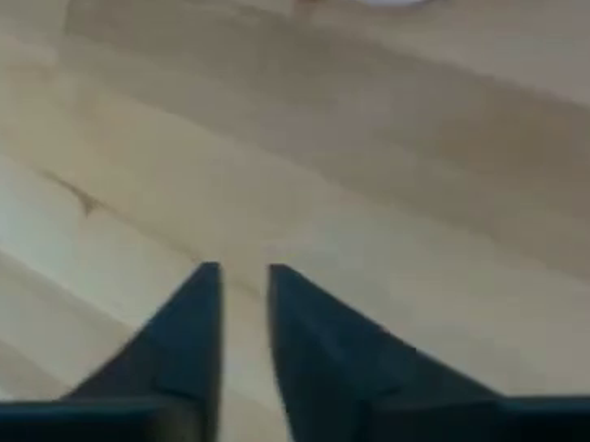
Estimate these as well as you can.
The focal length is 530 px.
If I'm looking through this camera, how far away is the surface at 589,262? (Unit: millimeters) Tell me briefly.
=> The camera is 164 millimetres from the surface at 589,262.
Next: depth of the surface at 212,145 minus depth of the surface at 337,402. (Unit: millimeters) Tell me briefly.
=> That's about 116 millimetres.
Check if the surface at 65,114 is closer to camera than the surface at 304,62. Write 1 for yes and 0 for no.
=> 0
